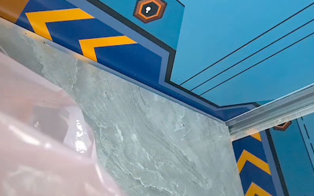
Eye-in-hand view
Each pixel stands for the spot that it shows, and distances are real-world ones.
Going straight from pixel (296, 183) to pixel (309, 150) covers 7 centimeters.
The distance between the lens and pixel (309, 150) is 65 centimeters.
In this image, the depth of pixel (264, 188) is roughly 68 centimeters.
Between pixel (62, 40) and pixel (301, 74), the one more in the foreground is pixel (62, 40).
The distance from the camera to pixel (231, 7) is 41 centimeters.
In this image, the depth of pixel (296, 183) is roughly 64 centimeters.
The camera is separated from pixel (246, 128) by 73 centimeters.
